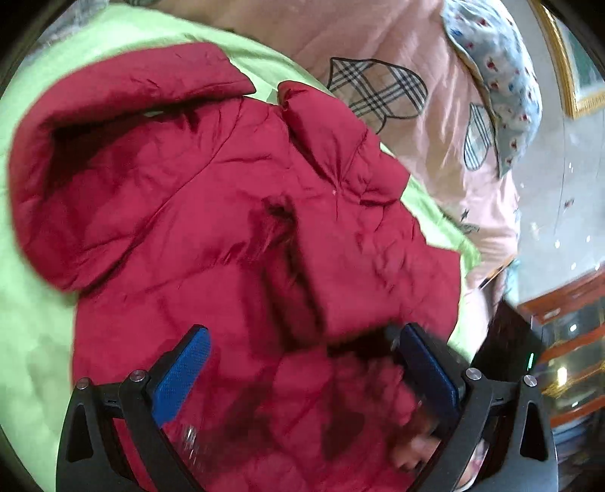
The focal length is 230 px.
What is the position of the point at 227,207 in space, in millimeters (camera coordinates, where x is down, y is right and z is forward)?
(-40, -67, 196)

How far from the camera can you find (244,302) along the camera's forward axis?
0.185 m

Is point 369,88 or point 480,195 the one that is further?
point 480,195

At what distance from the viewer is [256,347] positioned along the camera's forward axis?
176 millimetres

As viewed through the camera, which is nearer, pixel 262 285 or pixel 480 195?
pixel 262 285

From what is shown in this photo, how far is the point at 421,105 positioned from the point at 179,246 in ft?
1.607

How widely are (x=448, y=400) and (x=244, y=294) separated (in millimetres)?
164

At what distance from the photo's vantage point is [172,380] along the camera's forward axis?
6.9cm

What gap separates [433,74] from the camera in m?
0.303

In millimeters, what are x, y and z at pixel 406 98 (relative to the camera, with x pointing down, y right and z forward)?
(-302, 200, 351)

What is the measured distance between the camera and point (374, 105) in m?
0.375

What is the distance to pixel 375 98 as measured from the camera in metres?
0.359

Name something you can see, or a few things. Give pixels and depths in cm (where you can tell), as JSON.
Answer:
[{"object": "red quilted hooded jacket", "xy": [212, 212], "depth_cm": 18.8}, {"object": "green sheet", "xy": [34, 303]}, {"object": "blue patterned cloth", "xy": [499, 76]}, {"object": "wooden glass cabinet", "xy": [567, 341]}]

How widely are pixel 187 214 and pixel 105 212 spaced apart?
0.241 ft

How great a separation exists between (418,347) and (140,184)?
0.720 feet

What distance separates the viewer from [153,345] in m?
0.134

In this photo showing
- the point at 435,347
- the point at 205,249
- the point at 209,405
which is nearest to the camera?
the point at 435,347

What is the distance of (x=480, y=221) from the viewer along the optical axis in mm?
694
